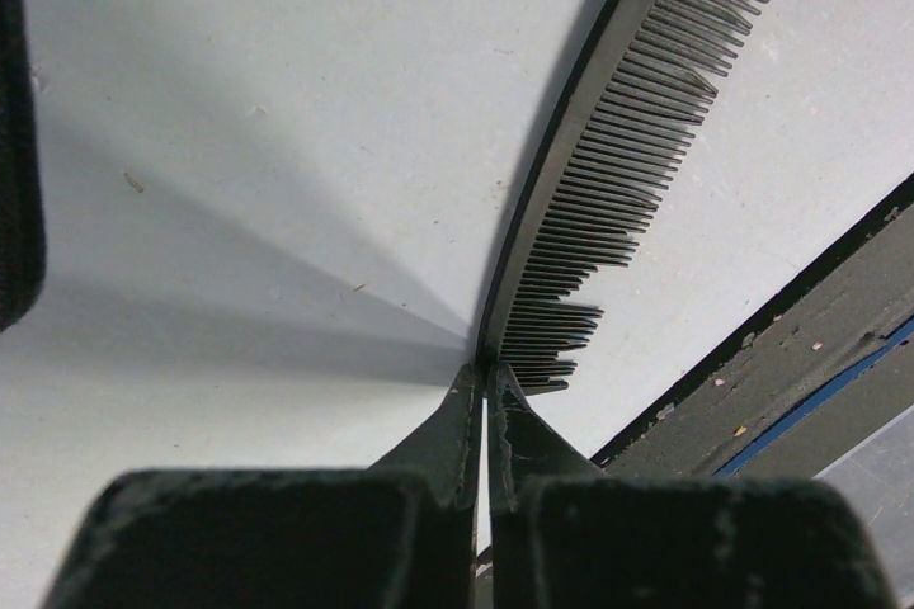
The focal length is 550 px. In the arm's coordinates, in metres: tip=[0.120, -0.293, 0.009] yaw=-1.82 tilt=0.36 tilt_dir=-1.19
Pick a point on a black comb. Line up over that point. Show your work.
Black comb: at (640, 94)
Going straight down, the gripper lands at: (485, 371)
Error right in the picture ≈ 0.034 m
Error up in the picture ≈ 0.072 m
Picture right, in the arm's axes = (cos(yaw), sin(yaw)) = (cos(-1.82), sin(-1.82)) = (-0.247, -0.969)
Picture up, in the arm's axes = (-sin(yaw), cos(yaw)) = (0.969, -0.247)
Move = error right · picture right + error up · picture up = 0.034 · (-0.247, -0.969) + 0.072 · (0.969, -0.247) = (0.061, -0.051) m
New position = tip + move = (0.120, -0.293) + (0.061, -0.051) = (0.181, -0.344) m
Length of the move = √(0.061² + (-0.051)²) = 0.080 m
Lined up before moving (within 0.02 m)? 0.080 ≥ 0.02, so no
